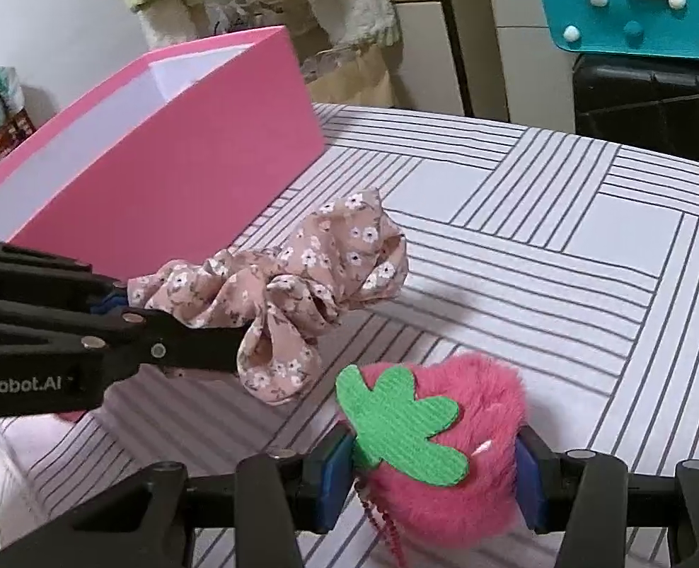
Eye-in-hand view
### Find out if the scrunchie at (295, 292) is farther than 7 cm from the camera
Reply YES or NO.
YES

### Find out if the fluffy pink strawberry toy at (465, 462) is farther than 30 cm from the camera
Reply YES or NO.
NO

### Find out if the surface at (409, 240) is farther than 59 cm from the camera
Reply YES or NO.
NO

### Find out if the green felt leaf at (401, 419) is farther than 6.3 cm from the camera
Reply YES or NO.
YES

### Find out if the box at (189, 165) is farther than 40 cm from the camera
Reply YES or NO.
NO

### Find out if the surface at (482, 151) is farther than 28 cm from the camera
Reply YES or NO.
YES

